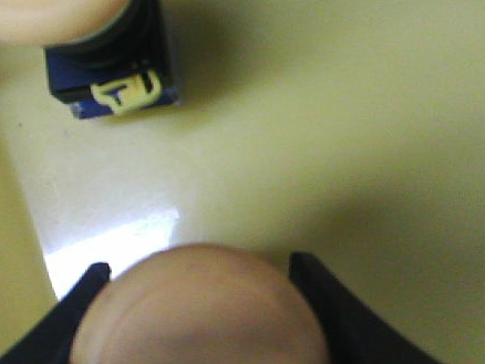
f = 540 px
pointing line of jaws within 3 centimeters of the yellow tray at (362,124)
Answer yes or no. no
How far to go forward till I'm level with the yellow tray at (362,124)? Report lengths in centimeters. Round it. 5 centimeters
